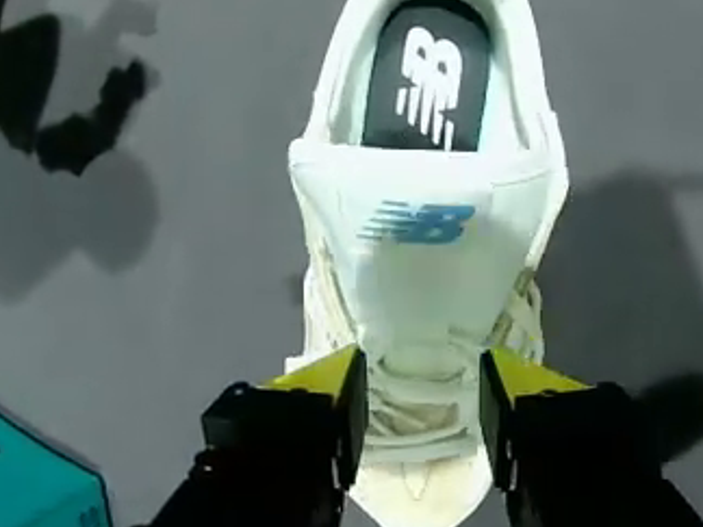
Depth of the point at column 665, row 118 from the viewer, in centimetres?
About 22.0cm.
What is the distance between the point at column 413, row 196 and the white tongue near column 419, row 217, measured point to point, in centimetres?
Somewhere around 0.6cm.
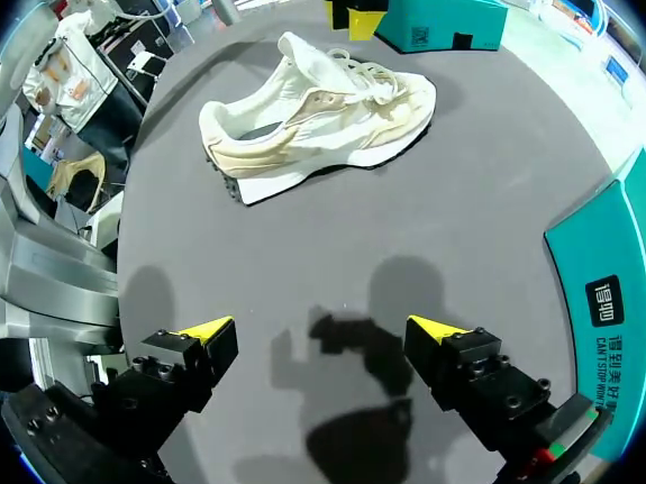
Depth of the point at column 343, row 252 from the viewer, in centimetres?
About 24.3cm.
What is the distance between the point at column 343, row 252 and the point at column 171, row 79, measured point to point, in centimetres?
Somewhere around 73.4cm.
